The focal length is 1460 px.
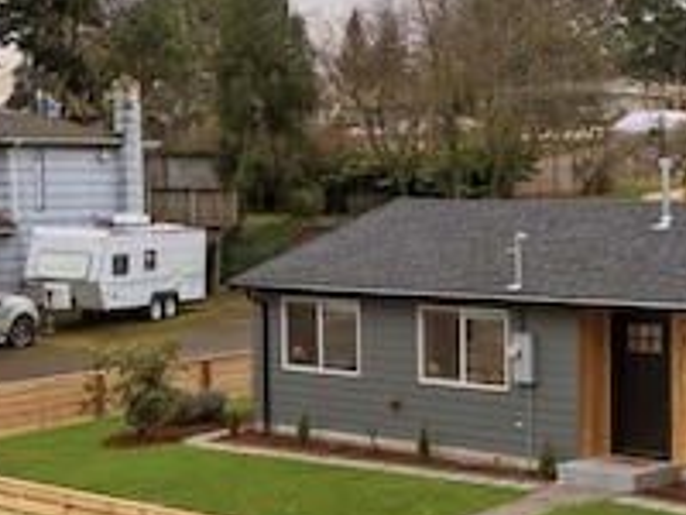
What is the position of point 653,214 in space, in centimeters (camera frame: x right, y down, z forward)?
(462, -65, 2142)

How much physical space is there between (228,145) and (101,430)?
25.2 meters

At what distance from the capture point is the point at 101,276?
36.4 m

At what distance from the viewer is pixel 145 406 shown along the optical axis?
23608 mm

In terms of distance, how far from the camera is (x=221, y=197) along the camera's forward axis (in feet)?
146

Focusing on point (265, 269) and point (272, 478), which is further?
point (265, 269)

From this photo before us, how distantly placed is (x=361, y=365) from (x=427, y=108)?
24.2 meters

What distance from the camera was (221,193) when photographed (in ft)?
146

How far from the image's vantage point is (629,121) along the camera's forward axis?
5810 centimetres

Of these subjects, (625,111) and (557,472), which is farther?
(625,111)

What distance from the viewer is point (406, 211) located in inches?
963

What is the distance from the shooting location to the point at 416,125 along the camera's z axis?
46.5 meters

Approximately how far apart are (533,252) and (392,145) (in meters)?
27.5

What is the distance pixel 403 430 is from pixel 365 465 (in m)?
1.00

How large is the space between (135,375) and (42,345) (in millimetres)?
12130

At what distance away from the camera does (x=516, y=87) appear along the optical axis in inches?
1822

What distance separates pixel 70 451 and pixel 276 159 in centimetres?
2682

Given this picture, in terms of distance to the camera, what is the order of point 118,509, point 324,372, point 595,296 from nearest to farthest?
point 118,509 → point 595,296 → point 324,372

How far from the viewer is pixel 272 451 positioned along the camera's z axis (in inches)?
861

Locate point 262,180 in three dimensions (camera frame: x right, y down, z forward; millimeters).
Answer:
(-2595, -2538, 49492)

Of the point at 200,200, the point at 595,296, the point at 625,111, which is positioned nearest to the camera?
the point at 595,296

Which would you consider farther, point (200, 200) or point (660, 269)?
point (200, 200)

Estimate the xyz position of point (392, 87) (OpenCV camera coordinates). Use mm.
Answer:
(1599, -5270, 45909)
